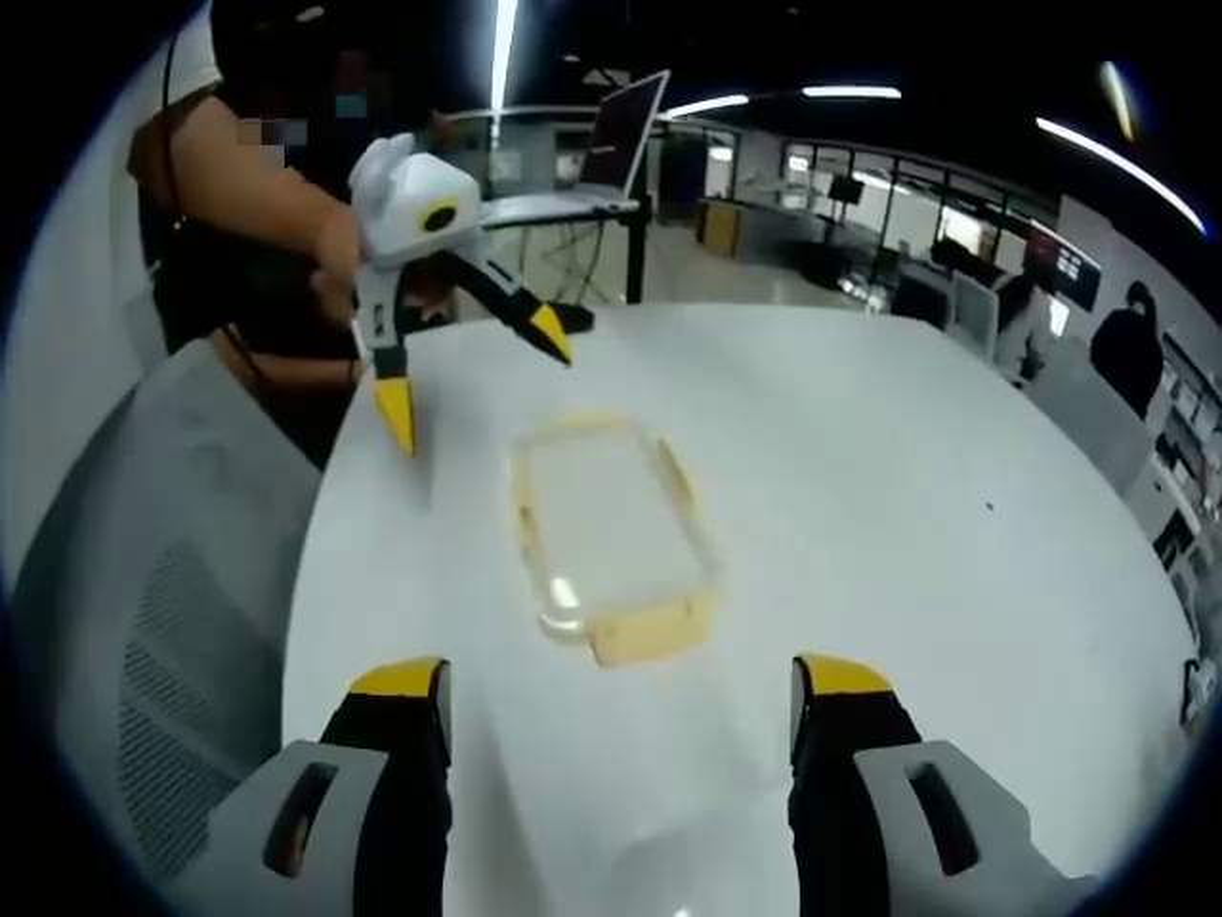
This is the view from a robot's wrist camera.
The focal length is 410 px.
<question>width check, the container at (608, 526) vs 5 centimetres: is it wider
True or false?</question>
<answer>True.</answer>
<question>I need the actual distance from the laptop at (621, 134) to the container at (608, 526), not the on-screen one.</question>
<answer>65.4 centimetres.</answer>
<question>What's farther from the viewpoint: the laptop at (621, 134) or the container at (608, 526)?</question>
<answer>The laptop.</answer>
